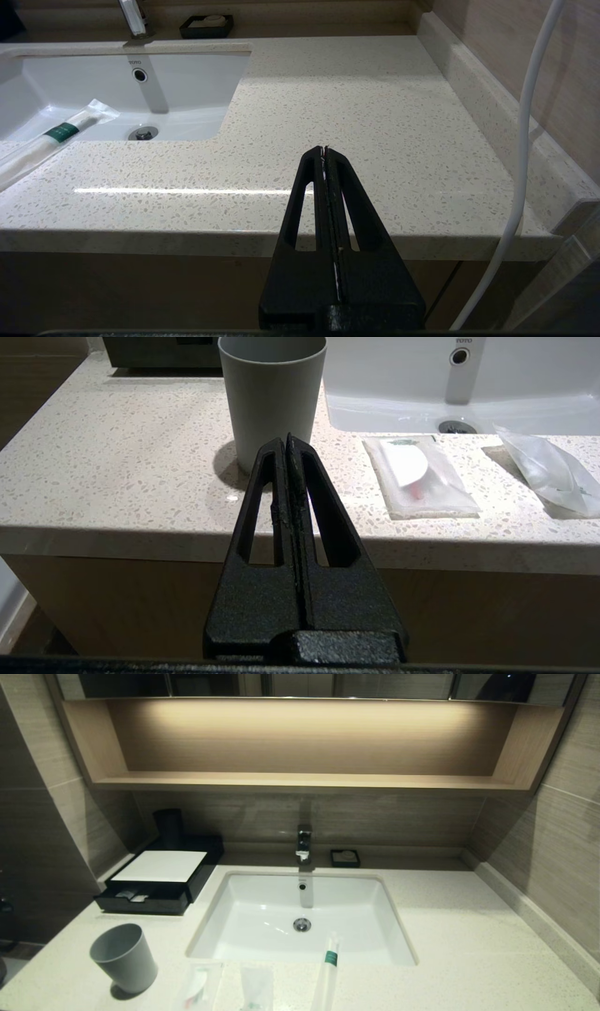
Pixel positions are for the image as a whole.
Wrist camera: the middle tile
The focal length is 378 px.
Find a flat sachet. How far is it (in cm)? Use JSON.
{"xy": [418, 474], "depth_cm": 30.2}
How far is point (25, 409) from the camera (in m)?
0.591
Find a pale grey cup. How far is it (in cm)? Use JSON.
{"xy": [272, 388], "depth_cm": 24.3}
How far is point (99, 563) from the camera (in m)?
0.324
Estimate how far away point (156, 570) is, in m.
0.324
